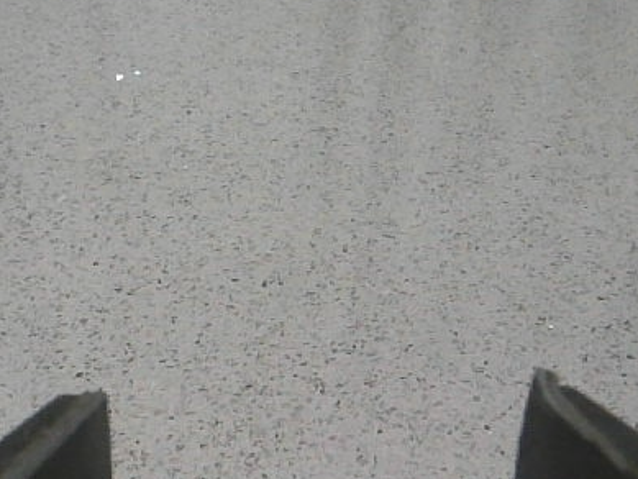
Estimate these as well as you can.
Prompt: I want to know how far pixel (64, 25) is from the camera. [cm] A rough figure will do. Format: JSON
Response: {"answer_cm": 55}

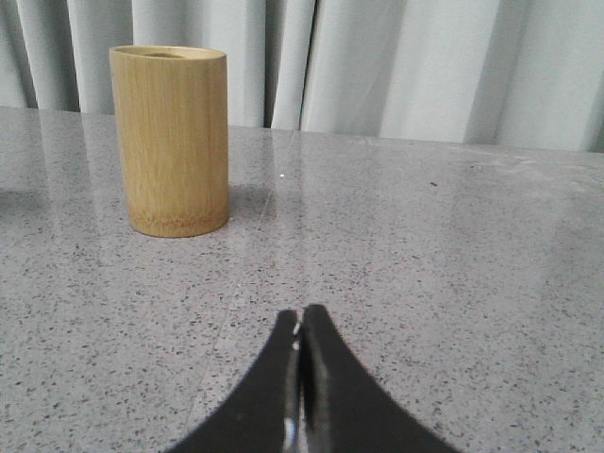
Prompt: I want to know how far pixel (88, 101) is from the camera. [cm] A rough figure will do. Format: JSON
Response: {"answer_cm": 69}

